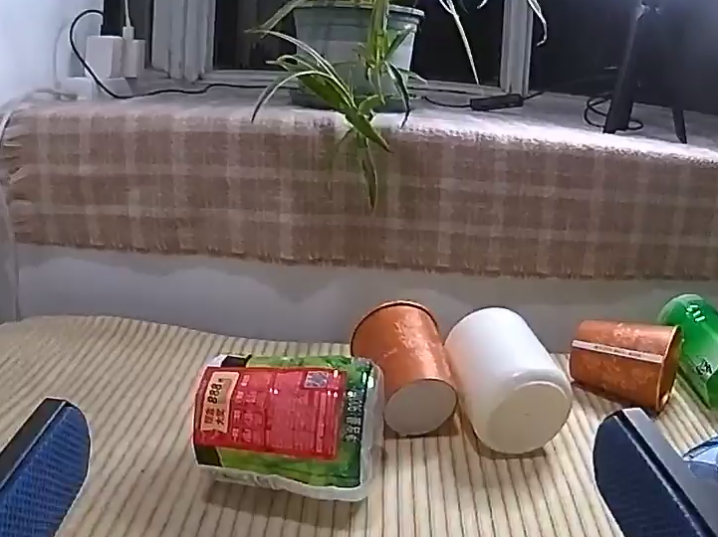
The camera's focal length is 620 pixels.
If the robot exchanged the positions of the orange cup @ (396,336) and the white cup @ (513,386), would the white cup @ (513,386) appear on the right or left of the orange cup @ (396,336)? Left
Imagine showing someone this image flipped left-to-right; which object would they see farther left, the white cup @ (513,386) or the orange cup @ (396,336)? The white cup
